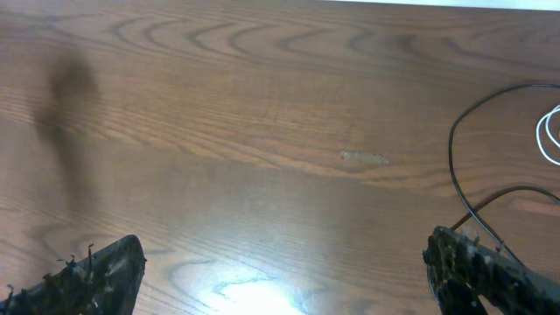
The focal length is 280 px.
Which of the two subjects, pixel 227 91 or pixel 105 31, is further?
pixel 105 31

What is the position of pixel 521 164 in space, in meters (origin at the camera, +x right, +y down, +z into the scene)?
(0.389, 0.014, 0.448)

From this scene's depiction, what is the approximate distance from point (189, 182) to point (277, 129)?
0.20 metres

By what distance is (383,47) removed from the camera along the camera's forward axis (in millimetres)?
527

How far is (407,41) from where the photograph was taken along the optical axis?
521 mm

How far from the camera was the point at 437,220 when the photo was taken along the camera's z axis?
1.486ft

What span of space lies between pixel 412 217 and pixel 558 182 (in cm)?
22.3

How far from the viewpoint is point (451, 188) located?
0.46 m

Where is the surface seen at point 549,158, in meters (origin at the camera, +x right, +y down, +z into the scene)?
(0.428, 0.004, 0.443)

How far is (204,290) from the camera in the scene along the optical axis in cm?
49.4

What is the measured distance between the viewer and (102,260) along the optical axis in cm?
7.5

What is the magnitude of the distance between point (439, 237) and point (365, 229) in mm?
405

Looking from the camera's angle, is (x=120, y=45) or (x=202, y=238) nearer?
(x=202, y=238)

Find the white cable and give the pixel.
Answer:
[537,133]

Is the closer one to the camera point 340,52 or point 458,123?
point 458,123

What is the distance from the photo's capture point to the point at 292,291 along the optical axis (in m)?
0.47

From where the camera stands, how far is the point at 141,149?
0.57 metres

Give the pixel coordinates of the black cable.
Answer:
(451, 150)

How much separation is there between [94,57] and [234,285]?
58.3 centimetres
